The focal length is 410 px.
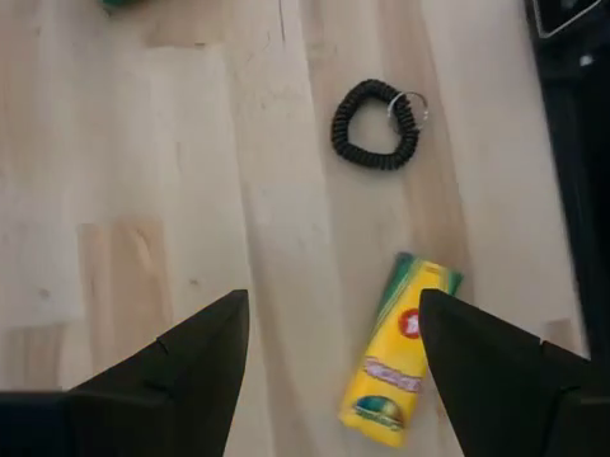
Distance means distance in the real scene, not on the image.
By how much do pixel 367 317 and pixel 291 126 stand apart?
115 mm

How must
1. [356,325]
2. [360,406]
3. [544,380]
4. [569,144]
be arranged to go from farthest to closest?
[569,144], [356,325], [360,406], [544,380]

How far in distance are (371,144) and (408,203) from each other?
0.040m

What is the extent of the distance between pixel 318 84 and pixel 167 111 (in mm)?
86

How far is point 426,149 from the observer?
24.1cm

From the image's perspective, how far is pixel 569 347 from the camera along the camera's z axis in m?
0.243

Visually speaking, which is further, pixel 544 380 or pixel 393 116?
pixel 393 116

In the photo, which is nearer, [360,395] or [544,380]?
[544,380]

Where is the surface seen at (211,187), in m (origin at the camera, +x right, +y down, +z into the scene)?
(-0.051, -0.022, 0.223)

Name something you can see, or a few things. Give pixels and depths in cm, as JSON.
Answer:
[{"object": "yellow rectangular crayon packet", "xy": [393, 348], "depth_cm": 20.8}]

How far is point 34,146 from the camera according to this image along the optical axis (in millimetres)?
213

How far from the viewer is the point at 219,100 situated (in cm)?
22.8

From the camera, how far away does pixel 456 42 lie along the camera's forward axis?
0.820 ft

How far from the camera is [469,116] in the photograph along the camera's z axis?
0.810 feet

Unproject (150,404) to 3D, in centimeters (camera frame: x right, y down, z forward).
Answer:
(-1.9, 2.2, 5.1)

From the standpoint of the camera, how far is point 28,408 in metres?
0.034

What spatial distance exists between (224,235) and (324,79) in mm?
106

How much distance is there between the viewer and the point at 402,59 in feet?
0.801
